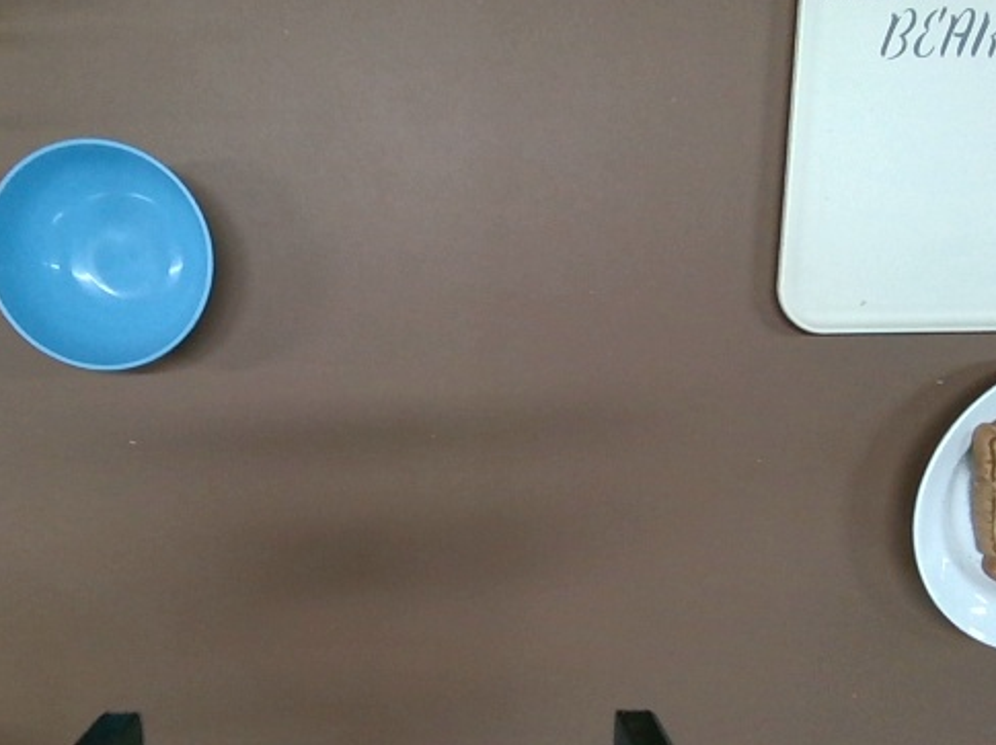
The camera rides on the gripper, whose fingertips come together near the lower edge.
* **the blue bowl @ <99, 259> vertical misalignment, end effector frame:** 0.139 meters up.
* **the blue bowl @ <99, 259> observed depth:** 0.507 meters.
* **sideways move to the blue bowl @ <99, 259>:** 0.203 meters to the left.
